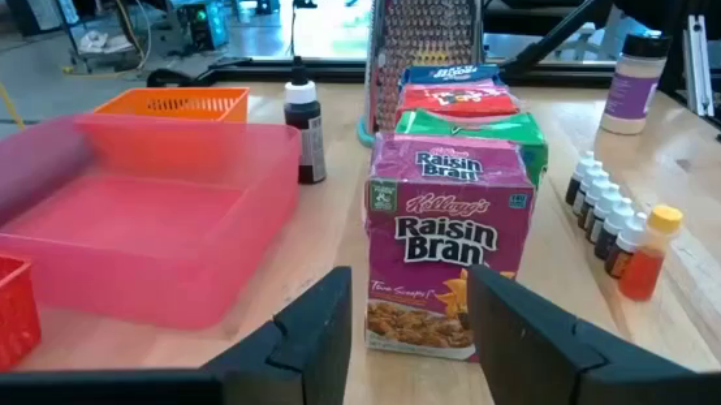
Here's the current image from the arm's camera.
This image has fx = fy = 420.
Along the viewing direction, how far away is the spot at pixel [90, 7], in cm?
440.4 centimetres.

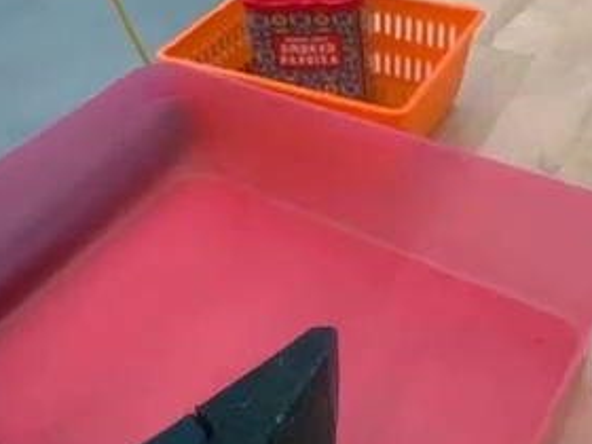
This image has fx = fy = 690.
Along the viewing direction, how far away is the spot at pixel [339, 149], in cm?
32.0 centimetres.

